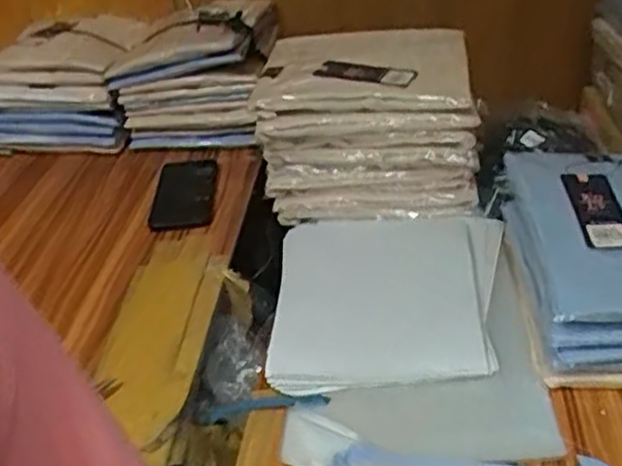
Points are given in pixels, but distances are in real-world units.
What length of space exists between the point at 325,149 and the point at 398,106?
0.356 feet

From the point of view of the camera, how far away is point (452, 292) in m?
0.848

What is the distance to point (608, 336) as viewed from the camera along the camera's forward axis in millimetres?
594

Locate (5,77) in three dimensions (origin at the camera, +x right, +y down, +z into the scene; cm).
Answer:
(-47.8, -24.5, 114.9)

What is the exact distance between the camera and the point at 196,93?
1.080 meters

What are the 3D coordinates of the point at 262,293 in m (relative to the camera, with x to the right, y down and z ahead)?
(-0.058, 0.072, 0.867)

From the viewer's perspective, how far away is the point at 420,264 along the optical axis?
877mm

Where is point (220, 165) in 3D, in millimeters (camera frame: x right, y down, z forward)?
(-136, -101, 1089)

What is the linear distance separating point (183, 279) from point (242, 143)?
25.9cm

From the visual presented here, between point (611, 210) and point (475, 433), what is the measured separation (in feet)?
0.788

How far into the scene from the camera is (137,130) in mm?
1137

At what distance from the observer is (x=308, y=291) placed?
0.947m

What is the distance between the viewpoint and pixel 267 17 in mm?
1220

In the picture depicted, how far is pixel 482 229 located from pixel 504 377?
27.2cm

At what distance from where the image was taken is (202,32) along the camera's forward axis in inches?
43.16

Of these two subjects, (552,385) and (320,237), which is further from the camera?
(320,237)

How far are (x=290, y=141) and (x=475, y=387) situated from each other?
38.3 centimetres

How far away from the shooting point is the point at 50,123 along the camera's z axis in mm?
1170

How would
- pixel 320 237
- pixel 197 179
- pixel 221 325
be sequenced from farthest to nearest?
1. pixel 197 179
2. pixel 320 237
3. pixel 221 325

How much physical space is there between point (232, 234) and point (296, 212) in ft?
0.296

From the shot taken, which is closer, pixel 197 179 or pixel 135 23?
pixel 197 179

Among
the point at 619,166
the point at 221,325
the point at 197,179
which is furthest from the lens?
the point at 197,179

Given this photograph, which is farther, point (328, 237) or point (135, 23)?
point (135, 23)
